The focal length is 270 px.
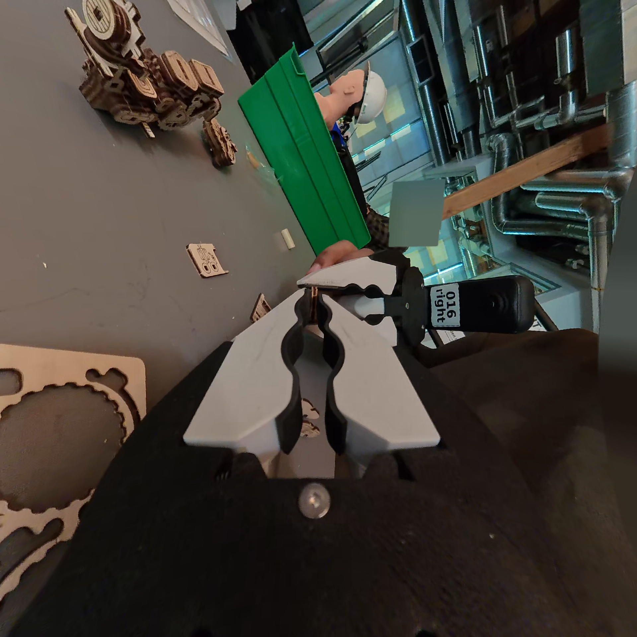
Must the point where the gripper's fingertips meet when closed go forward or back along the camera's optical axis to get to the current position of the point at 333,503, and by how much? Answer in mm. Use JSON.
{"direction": "back", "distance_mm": 102}

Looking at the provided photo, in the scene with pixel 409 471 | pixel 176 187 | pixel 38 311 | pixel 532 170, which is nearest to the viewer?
pixel 409 471

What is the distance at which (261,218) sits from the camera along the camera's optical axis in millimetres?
304

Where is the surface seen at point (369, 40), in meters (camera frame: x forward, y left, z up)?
(1.020, -0.193, 1.060)

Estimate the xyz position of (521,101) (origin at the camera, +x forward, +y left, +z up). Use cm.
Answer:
(328.6, -249.8, 266.5)

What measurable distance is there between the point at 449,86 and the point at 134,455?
5.846 m

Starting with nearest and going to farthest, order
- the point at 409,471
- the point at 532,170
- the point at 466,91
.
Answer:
the point at 409,471 → the point at 532,170 → the point at 466,91

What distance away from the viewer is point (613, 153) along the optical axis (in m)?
1.989

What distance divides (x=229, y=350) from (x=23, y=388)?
55 millimetres

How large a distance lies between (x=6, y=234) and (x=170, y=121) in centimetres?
12.2

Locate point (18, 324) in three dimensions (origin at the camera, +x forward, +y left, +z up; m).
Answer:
(0.080, 0.090, -0.002)

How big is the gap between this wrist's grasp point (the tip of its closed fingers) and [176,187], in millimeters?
122

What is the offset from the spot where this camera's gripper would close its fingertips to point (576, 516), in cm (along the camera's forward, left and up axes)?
(3.9, -18.5, -15.7)

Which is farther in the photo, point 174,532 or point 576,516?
point 576,516

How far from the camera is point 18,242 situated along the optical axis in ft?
0.287

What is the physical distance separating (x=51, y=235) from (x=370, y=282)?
163 mm

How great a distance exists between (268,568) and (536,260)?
4408mm

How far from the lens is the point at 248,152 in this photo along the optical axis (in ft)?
1.094

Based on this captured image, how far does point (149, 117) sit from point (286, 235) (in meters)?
0.205

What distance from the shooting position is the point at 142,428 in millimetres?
67

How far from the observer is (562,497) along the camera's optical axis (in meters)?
0.202

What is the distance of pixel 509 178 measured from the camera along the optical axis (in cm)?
244.0

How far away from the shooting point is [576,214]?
2504 millimetres

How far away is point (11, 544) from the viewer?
2.53 inches

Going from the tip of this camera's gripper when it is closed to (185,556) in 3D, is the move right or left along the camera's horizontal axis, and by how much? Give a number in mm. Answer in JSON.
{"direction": "left", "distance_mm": 22}

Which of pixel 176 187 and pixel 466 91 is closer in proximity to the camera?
pixel 176 187

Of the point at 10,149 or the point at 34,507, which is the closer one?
the point at 34,507
